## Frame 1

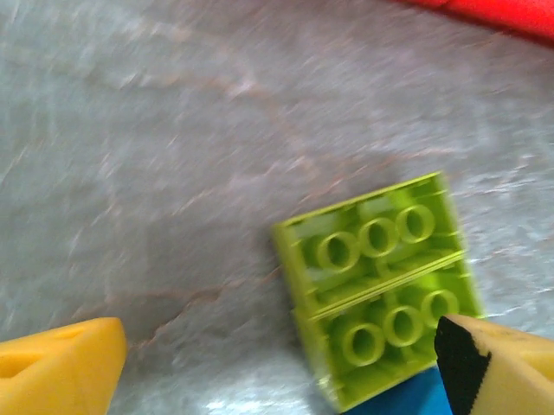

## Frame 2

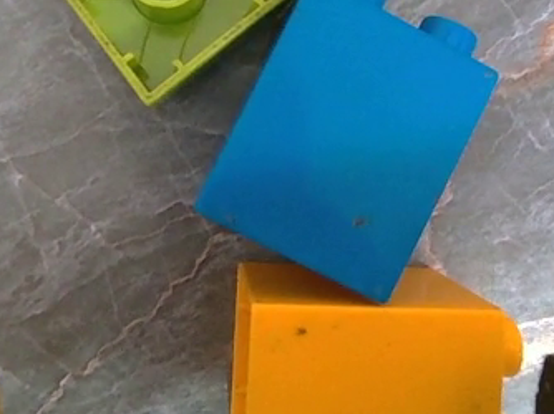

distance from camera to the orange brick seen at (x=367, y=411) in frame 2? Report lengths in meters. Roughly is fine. 0.09
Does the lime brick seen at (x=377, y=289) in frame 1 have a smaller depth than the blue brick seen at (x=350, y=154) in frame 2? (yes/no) No
